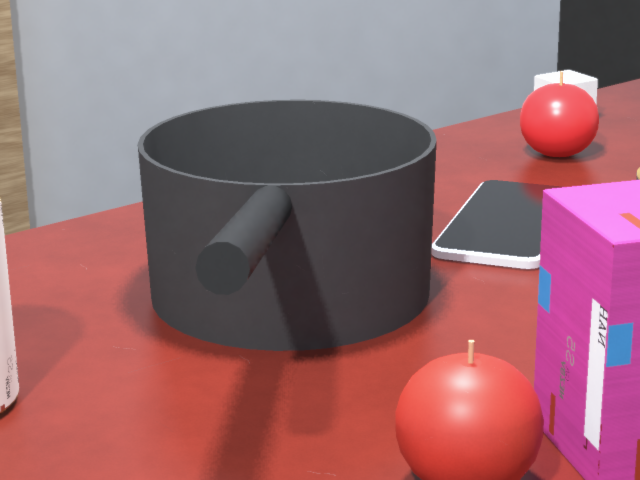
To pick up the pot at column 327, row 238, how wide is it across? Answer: 161 mm
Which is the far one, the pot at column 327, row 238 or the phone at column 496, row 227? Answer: the phone
